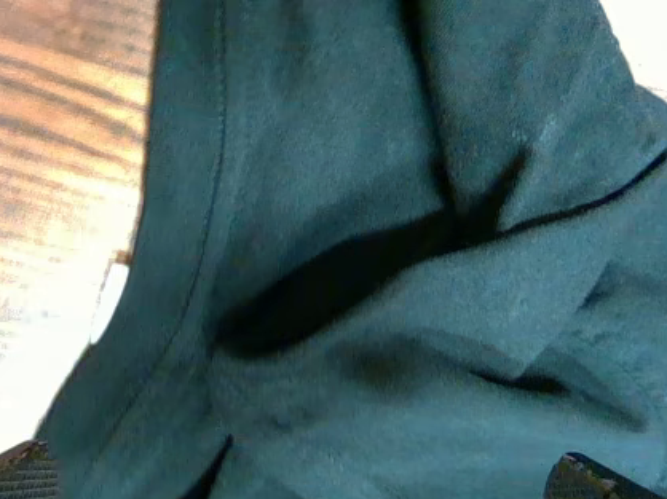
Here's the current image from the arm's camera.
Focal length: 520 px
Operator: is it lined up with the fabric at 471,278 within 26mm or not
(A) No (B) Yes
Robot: (A)
